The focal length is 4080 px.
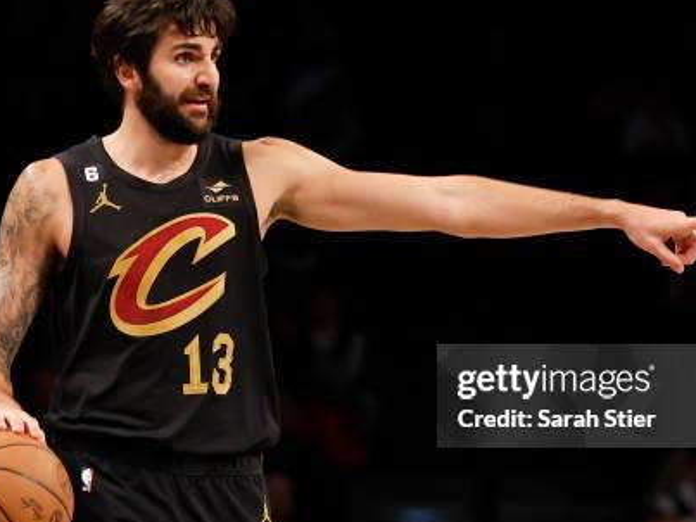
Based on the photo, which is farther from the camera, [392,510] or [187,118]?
[392,510]

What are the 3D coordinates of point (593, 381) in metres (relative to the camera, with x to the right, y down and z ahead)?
(0.79, 0.39, 13.19)

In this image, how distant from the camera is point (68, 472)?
9.16 meters

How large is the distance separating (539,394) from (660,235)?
3.85m

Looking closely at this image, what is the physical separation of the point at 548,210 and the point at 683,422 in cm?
394

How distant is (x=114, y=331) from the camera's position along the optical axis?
918 centimetres

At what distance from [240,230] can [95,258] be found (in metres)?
0.42

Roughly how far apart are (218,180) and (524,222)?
0.73m

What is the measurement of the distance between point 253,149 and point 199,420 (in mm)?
876

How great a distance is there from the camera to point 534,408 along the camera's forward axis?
13.2 m

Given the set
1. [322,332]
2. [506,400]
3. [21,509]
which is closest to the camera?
[21,509]

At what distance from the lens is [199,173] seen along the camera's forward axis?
9.57 m

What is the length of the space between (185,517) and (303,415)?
9.10m

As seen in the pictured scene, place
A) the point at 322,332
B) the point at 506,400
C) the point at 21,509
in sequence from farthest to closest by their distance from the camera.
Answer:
the point at 322,332 > the point at 506,400 > the point at 21,509

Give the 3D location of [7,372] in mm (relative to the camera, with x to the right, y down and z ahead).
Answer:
(-779, 255, 9349)

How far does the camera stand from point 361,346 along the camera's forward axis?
18.7m

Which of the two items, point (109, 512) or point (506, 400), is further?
point (506, 400)

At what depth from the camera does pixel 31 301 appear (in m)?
9.37

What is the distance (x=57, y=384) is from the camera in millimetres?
9342

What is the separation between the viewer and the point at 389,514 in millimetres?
18933

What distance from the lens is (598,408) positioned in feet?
43.2

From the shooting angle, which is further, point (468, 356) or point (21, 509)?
point (468, 356)

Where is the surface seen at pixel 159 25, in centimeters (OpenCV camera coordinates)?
(-43, -54, 940)
